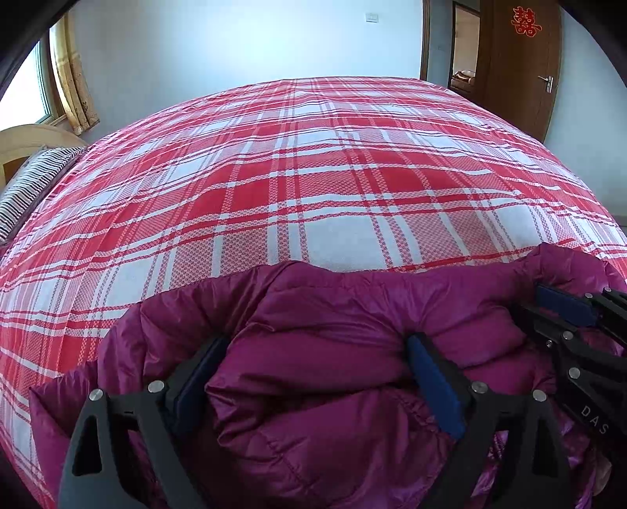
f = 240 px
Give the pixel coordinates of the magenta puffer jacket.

<337, 352>

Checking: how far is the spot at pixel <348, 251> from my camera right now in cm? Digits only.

13.5

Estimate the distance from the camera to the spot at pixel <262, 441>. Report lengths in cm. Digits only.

6.5

